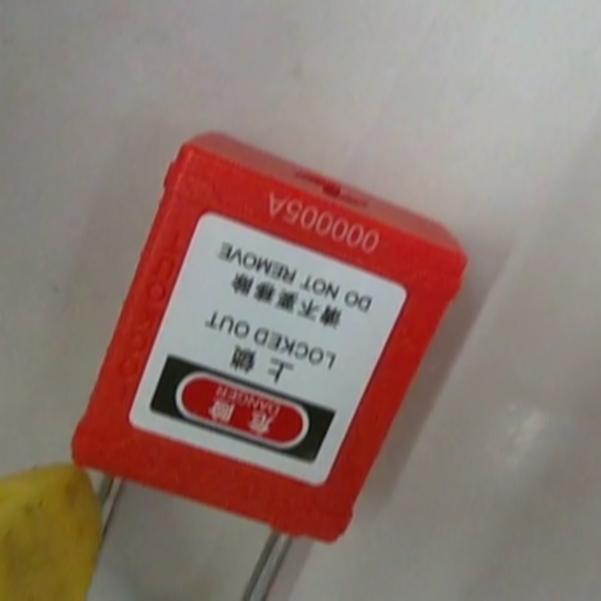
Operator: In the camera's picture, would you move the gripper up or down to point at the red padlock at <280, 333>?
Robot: Up.
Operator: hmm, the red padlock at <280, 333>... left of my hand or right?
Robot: Left.
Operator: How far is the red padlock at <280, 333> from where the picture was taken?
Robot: 87 mm.
